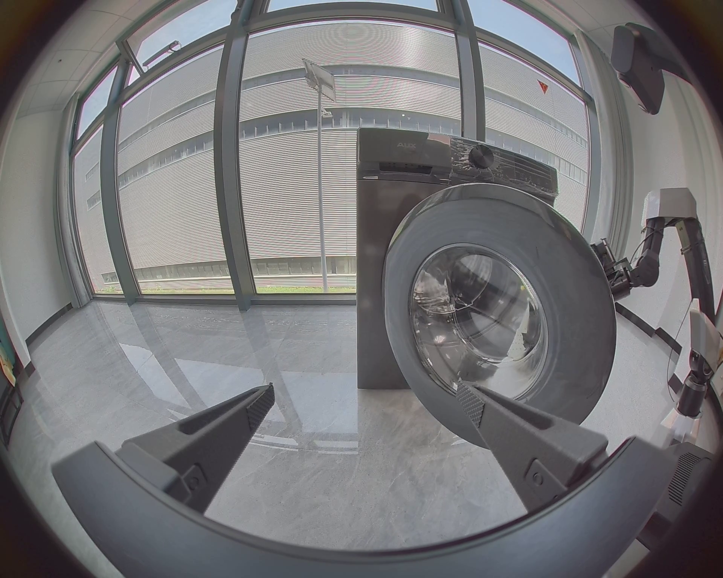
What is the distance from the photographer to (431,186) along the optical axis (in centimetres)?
40.9

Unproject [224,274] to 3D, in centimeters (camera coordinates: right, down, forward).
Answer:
(-102.7, -10.7, 130.7)

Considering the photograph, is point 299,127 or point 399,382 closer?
point 399,382

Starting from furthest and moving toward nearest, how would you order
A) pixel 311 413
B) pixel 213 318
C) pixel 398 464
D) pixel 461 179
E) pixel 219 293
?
1. pixel 219 293
2. pixel 213 318
3. pixel 311 413
4. pixel 398 464
5. pixel 461 179

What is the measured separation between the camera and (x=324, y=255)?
1279 mm

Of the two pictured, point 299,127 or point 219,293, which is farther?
point 219,293

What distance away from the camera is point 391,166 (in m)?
0.392

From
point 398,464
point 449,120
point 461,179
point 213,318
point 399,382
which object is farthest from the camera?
point 213,318

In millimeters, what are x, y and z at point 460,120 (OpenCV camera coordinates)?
(618, -1040, 889)

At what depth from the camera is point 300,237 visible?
4.029 ft

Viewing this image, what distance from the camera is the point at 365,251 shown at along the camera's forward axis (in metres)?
0.483

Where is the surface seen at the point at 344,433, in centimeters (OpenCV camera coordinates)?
(-5.3, 48.3, 55.7)

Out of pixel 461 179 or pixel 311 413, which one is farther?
pixel 311 413

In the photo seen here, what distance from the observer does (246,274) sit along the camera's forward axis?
126.2 centimetres

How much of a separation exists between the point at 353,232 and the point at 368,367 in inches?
33.31

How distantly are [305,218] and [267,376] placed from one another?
36.47 inches

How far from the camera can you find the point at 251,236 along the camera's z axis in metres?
1.216

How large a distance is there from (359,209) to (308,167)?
863 millimetres

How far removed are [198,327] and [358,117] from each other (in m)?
1.642

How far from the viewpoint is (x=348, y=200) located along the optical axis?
3.707 feet

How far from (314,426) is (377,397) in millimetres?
255

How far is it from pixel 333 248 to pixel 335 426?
1.003 metres

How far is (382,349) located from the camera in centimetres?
61.2
